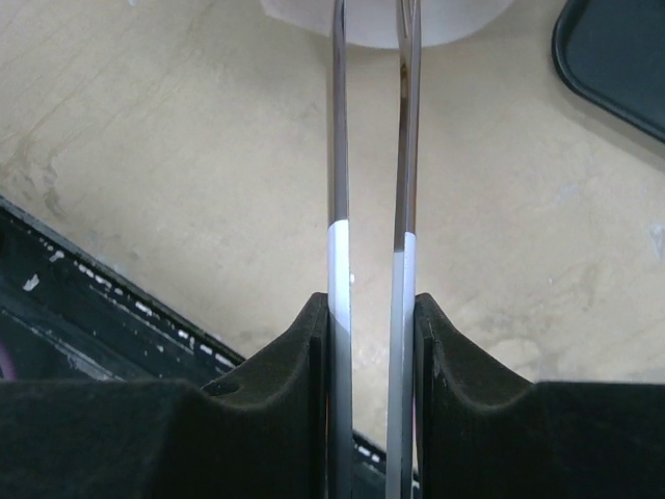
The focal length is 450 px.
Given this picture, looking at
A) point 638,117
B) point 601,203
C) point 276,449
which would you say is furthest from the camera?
point 601,203

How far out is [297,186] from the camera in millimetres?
328

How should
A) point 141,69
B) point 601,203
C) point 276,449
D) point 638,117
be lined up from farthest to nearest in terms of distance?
point 141,69, point 601,203, point 638,117, point 276,449

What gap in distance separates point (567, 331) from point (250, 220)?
9.66 inches

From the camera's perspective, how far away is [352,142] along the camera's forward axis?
0.320 meters

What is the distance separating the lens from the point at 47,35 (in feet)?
1.117

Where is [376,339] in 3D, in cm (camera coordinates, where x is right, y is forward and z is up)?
(3.3, 33.1, -6.7)

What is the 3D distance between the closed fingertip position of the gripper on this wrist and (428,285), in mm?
182

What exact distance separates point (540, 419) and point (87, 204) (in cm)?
37.3

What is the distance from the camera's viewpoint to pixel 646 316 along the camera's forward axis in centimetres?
30.2

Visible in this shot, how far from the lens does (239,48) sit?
324mm

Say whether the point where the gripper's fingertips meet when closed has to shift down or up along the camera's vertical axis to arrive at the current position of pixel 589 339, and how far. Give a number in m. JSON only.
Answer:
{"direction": "down", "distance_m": 0.048}

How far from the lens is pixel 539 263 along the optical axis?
309 millimetres

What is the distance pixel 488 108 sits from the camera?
0.304 m

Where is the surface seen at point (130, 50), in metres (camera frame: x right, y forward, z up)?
(-0.142, 0.334, 0.141)

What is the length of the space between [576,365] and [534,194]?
0.130 metres

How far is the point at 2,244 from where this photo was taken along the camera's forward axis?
0.357 metres

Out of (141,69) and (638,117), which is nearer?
(638,117)

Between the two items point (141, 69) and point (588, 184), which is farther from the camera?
point (141, 69)

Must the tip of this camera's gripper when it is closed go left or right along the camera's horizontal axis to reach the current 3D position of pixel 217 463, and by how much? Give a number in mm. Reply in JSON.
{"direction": "left", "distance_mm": 26}

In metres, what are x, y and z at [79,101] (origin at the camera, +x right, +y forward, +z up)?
(-0.181, 0.342, 0.107)

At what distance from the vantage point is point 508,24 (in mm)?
297

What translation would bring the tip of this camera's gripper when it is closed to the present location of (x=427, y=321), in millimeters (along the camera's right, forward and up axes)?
(10, -36, -1)

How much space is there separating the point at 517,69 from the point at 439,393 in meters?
0.291

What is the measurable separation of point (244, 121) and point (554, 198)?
0.227m

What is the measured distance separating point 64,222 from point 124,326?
89mm

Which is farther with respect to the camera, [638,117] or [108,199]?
[108,199]
